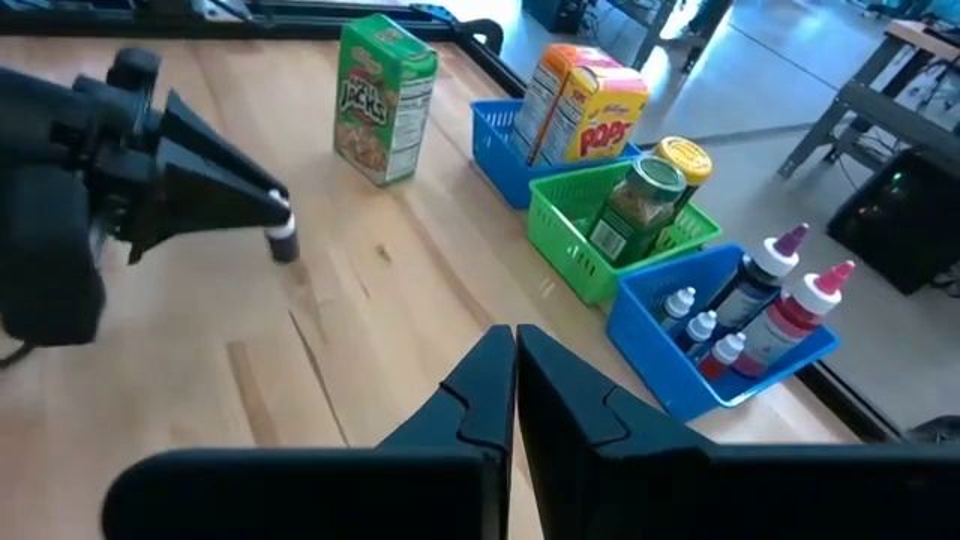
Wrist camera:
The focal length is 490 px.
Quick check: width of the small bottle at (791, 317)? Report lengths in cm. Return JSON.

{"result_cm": 3.1}

